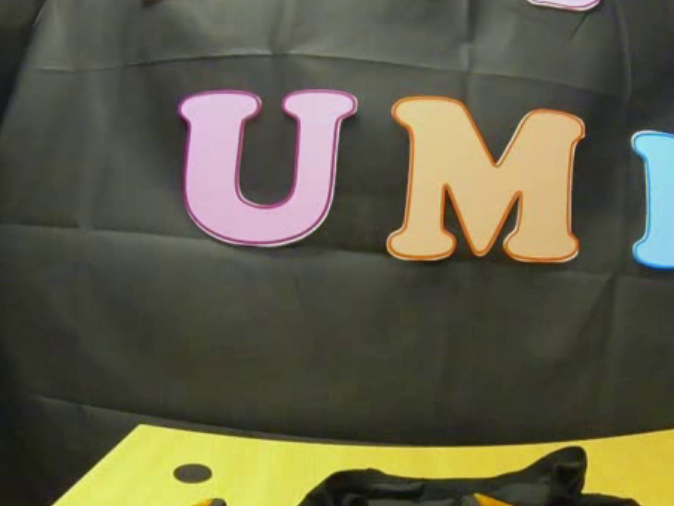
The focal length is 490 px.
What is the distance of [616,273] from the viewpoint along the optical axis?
2.319ft

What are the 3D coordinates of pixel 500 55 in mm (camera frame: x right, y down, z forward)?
(280, -394, 719)

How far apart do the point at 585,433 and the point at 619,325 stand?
0.234 metres

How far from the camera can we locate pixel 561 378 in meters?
0.711

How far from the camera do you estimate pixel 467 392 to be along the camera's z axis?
28.15 inches

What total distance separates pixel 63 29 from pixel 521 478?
1.209 meters

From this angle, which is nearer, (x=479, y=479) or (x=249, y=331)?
(x=479, y=479)

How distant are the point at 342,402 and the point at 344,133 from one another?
0.486 meters

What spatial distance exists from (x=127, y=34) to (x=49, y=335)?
2.166 ft

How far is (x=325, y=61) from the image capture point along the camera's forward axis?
728mm

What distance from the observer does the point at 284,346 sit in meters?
0.717

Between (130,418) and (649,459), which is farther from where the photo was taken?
(130,418)

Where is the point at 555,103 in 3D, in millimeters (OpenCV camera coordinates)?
(375, -300, 717)

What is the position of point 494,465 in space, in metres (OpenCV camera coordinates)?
(0.221, 0.336, 0.571)

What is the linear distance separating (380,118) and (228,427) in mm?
623

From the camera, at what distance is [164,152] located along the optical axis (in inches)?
29.53

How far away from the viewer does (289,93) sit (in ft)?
2.408

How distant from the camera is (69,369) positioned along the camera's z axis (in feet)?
2.370

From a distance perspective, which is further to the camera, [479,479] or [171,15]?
[171,15]

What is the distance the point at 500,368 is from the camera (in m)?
0.714

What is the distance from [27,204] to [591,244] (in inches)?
39.94
